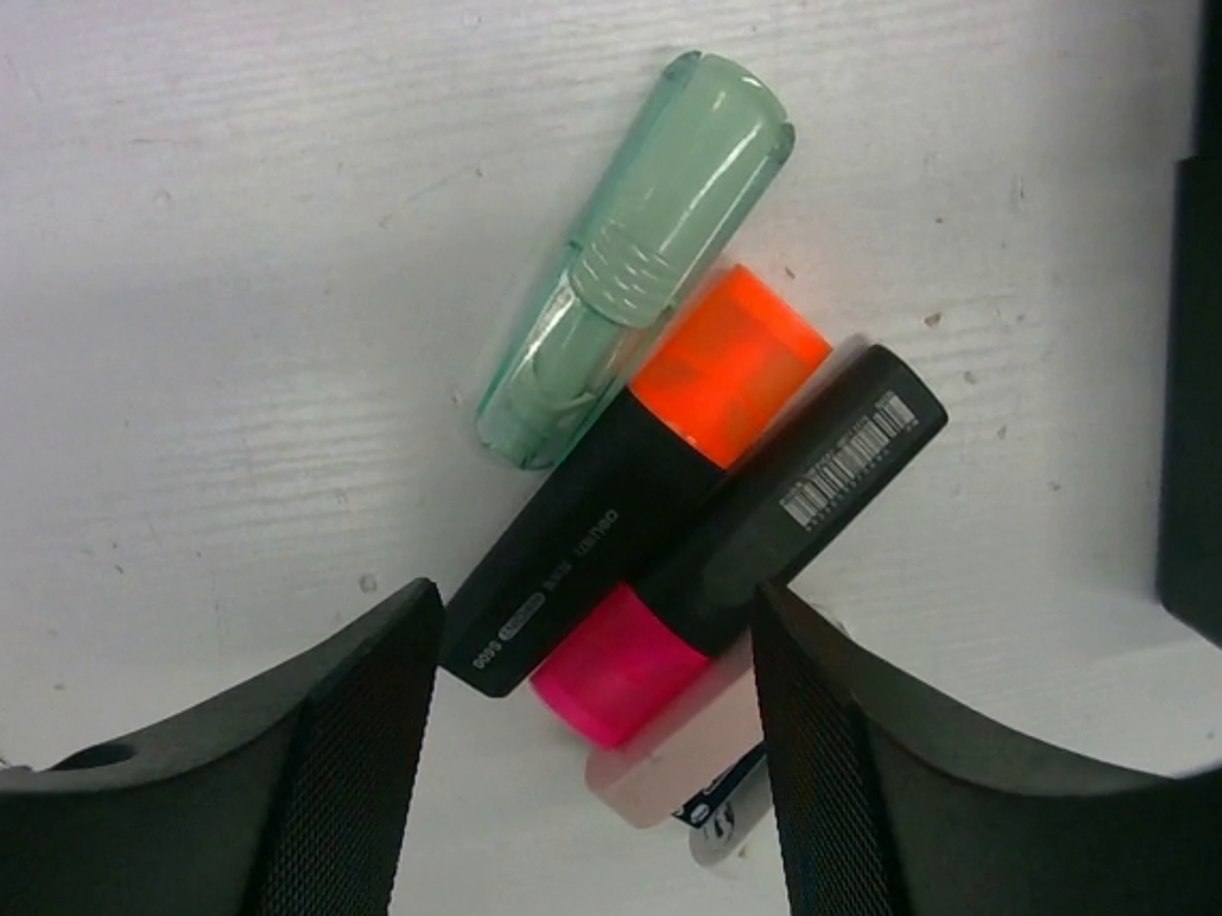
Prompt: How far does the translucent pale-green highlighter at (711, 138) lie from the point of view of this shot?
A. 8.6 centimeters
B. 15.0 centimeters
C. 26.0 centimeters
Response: B

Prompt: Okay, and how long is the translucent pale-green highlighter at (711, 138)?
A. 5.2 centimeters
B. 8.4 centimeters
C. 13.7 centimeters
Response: B

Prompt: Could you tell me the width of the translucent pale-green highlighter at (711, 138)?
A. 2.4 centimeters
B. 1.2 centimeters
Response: A

